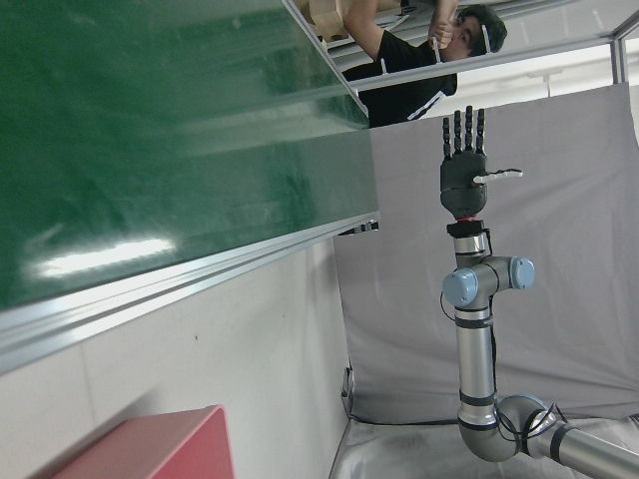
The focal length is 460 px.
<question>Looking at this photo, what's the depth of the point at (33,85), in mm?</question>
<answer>Its depth is about 157 millimetres.</answer>
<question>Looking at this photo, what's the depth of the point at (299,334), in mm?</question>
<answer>Its depth is about 1083 millimetres.</answer>
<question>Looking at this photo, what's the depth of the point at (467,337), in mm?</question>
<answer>Its depth is about 1024 millimetres.</answer>
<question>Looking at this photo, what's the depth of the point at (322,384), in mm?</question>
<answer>Its depth is about 1229 millimetres.</answer>
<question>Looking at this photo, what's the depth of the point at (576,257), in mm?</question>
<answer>Its depth is about 1386 millimetres.</answer>
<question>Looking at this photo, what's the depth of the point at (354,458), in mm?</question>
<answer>Its depth is about 1256 millimetres.</answer>
